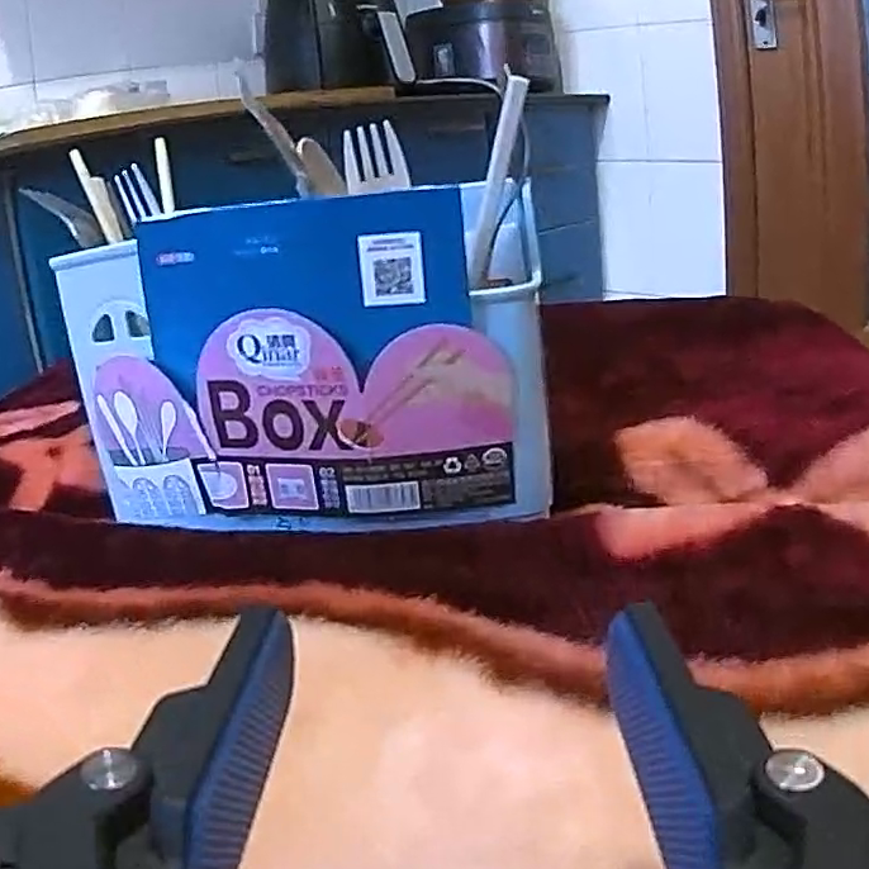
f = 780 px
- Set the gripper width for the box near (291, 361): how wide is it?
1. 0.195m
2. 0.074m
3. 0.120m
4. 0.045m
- 3. 0.120m
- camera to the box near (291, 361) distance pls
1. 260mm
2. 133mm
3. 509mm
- 1. 260mm
